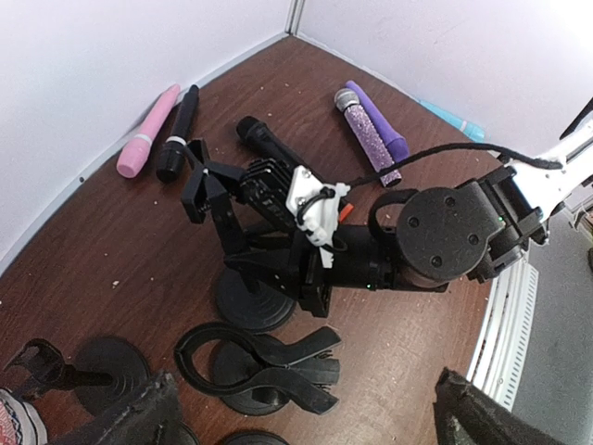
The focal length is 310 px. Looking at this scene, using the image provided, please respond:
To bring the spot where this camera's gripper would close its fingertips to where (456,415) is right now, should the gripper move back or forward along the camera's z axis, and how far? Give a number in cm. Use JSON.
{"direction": "back", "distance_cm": 1.7}

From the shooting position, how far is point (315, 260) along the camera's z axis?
243 millimetres

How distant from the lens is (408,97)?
724 millimetres

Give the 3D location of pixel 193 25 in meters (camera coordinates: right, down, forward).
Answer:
(-0.211, -0.391, 0.478)

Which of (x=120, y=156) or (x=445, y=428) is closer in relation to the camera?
(x=445, y=428)

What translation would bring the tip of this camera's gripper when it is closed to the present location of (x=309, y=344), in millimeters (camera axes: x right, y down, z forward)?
(1, 13, 81)

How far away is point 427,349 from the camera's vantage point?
0.43m

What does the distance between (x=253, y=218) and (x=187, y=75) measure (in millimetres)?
357

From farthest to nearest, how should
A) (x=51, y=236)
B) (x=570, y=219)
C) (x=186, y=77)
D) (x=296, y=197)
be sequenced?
(x=570, y=219) > (x=186, y=77) > (x=51, y=236) > (x=296, y=197)

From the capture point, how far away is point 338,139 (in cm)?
58.8

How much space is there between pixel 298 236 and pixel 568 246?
808 mm

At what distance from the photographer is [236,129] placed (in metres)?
0.51

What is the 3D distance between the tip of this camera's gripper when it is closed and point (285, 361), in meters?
0.08

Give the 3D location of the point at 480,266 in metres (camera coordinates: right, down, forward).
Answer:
(0.147, 0.029, 0.232)

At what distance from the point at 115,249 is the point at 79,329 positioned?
0.13 m

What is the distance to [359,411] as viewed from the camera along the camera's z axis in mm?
372

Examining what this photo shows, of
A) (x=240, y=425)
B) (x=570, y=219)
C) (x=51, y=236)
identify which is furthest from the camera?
(x=570, y=219)

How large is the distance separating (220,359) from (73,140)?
40.8 cm

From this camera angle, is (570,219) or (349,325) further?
(570,219)

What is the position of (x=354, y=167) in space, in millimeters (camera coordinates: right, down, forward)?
(92, -119, 563)

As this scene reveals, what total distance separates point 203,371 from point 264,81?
1.897 ft

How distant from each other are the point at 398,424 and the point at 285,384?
31.6 cm

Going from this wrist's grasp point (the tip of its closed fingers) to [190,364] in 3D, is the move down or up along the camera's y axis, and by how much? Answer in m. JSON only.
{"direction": "down", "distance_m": 0.023}

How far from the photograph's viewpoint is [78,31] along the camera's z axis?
285 millimetres

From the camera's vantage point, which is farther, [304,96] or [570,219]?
[570,219]

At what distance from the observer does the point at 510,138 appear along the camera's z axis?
0.71m

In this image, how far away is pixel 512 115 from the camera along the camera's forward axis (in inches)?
25.98
